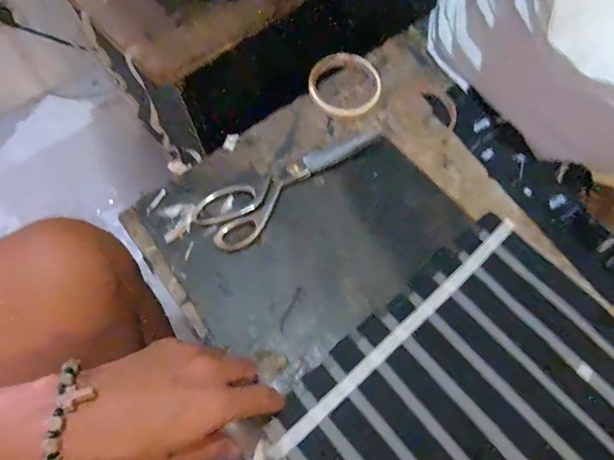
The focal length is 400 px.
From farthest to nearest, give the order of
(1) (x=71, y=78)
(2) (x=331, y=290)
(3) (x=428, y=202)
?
(1) (x=71, y=78) > (3) (x=428, y=202) > (2) (x=331, y=290)

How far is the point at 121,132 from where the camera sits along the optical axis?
1048mm

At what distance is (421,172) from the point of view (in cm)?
46.8

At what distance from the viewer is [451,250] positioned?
16.89 inches

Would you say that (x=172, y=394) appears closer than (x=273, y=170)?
Yes

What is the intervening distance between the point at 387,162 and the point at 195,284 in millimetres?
254

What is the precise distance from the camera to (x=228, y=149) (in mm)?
476

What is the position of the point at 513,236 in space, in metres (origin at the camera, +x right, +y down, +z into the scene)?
(0.225, 0.008, 0.441)

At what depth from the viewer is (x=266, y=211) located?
1.429 ft

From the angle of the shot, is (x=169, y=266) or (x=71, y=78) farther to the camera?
(x=71, y=78)

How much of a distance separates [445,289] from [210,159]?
0.297 metres

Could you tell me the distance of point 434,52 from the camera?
52.0 cm

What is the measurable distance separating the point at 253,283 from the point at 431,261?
7.39 inches

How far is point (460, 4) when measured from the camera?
503 millimetres

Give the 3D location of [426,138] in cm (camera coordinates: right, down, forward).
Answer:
(14.5, -11.1, 48.8)

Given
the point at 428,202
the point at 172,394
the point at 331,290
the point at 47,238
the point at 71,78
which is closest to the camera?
the point at 172,394

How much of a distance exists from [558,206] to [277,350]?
34.7 centimetres

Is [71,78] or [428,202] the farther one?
[71,78]

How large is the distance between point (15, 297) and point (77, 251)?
57mm

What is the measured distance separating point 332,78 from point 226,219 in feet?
0.754

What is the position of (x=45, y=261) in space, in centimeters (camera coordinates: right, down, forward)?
(-22.2, 2.7, 34.2)

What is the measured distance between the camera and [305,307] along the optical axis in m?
0.403

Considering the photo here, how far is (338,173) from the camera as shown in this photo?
45.9 centimetres
